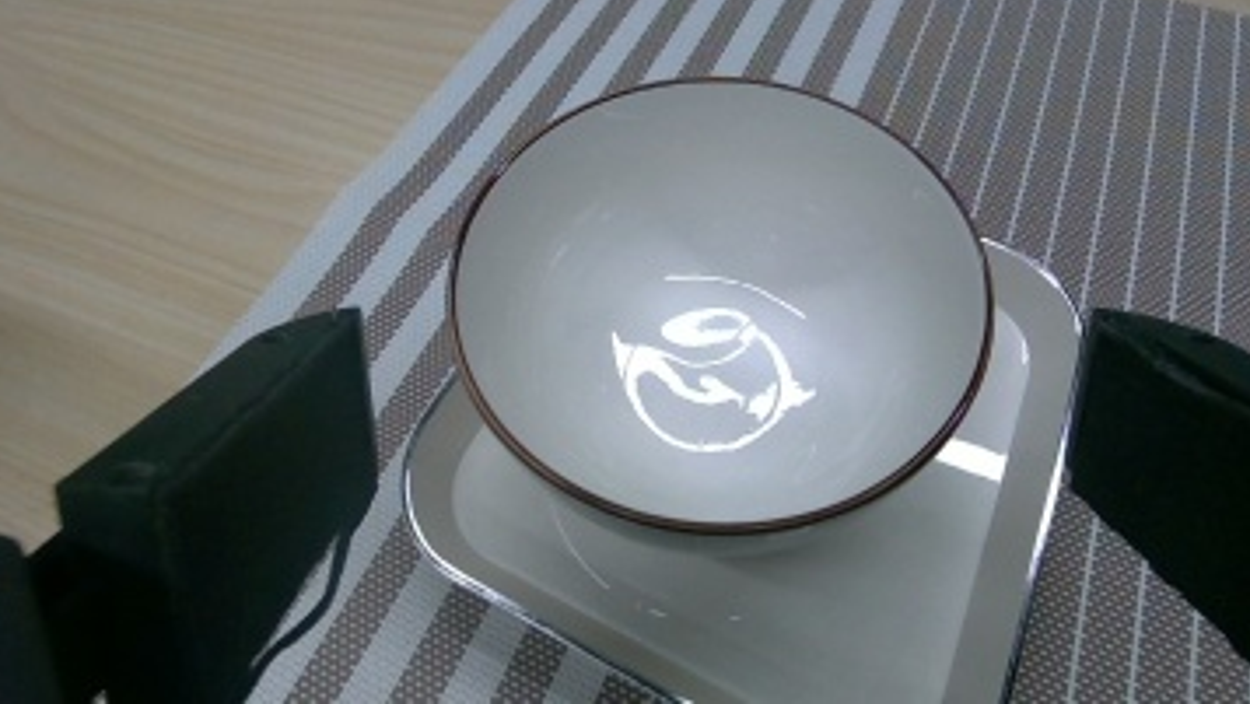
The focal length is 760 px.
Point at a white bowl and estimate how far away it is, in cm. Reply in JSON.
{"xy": [719, 288], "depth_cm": 20.4}
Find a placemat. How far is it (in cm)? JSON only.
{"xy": [1101, 99], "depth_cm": 28.4}
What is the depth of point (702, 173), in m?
0.20
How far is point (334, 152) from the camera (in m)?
0.28
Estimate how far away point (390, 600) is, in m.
0.19
